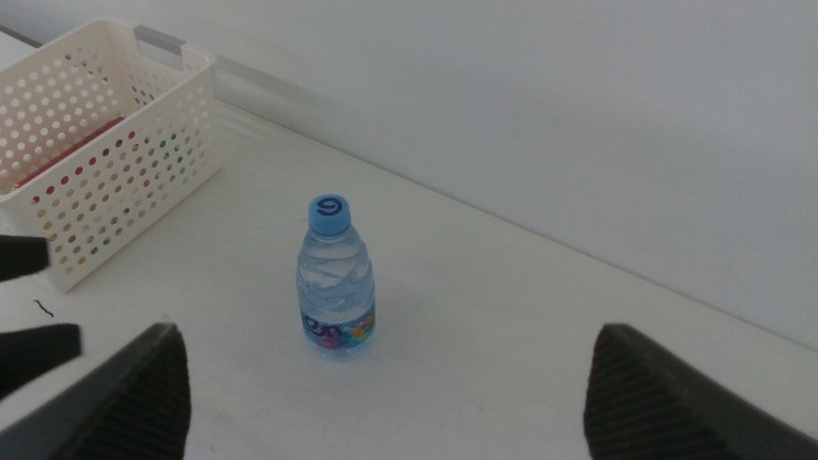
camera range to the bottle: 50.6 centimetres.
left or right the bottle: Left.
